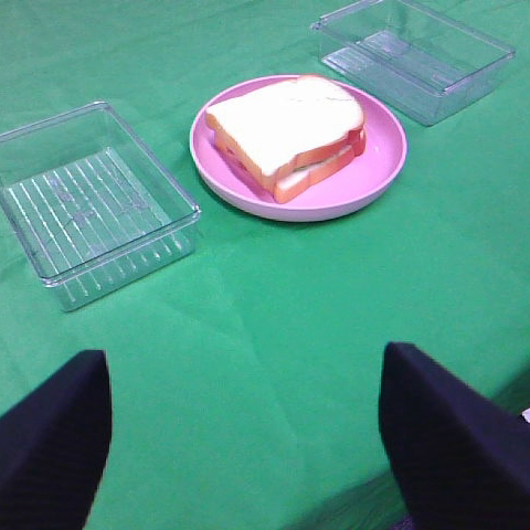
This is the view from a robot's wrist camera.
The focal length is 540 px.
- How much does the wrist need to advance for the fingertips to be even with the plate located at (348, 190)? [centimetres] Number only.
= 40.1
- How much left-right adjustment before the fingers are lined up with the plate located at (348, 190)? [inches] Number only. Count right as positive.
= 4.2
